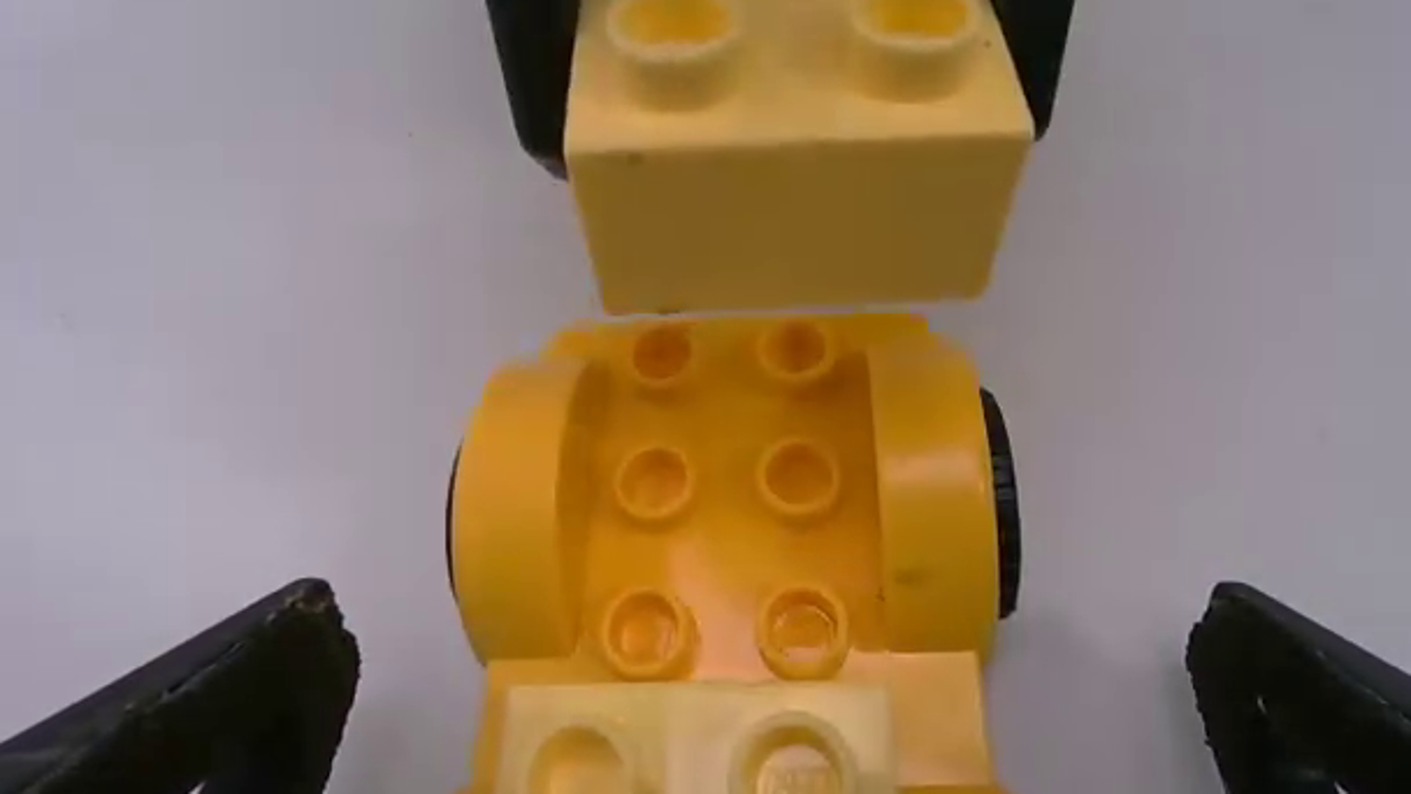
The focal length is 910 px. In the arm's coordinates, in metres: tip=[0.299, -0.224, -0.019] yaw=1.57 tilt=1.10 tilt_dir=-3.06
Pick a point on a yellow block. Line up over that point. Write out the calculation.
Yellow block: pixel (790, 214)
Where the gripper would land: (767, 632)
Gap right in the picture: about 0.009 m
Gap up in the picture: about 0.017 m
Picture right, in the arm's axes = (cos(yaw), sin(yaw)) = (cos(1.57), sin(1.57)) = (0.001, 1.000)
Picture up, in the arm's axes = (-sin(yaw), cos(yaw)) = (-1.000, 0.001)
Move = gap right * picture right + gap up * picture up = 0.009 * (0.001, 1.000) + 0.017 * (-1.000, 0.001) = (-0.017, 0.009) m
Target = tip + move = (0.299, -0.224) + (-0.017, 0.009) = (0.282, -0.215) m
Distance to move = sqrt((-0.017)^2 + 0.009^2) = 0.019 m
Lined up already (within 0.02 m)? 0.019 < 0.02, so yes
